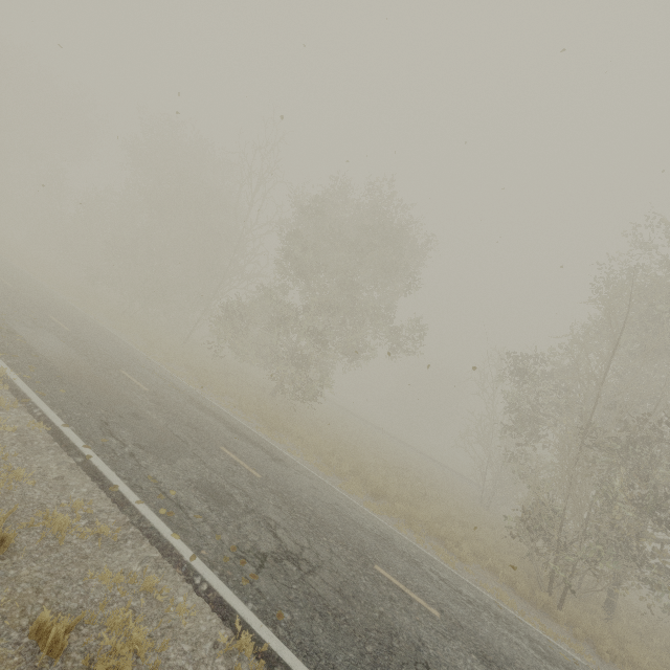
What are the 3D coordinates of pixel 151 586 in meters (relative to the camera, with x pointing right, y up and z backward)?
(-2.35, -3.22, -4.29)

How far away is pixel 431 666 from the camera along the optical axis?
209 inches

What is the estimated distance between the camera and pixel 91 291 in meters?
27.1

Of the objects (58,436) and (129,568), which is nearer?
(129,568)

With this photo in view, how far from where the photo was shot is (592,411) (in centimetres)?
1204

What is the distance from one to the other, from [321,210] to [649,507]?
17.9m

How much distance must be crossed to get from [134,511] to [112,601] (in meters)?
1.61

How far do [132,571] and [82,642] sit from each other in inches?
35.6

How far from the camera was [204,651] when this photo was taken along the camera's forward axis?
13.0 feet

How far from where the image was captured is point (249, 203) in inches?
922

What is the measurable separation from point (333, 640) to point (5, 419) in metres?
6.72

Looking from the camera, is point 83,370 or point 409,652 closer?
point 409,652

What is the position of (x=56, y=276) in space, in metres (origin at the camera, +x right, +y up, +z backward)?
(-20.69, 4.31, -24.84)

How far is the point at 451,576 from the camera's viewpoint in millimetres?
9359

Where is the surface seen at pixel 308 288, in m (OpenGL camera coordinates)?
(-1.61, 2.81, -20.23)

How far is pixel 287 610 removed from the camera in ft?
16.3

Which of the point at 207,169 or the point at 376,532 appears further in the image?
the point at 207,169

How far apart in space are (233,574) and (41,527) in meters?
2.68

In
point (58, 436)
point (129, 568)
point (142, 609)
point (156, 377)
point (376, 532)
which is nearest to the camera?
point (142, 609)

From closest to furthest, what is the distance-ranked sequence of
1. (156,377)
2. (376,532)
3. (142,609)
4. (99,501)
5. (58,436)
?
(142,609)
(99,501)
(58,436)
(376,532)
(156,377)
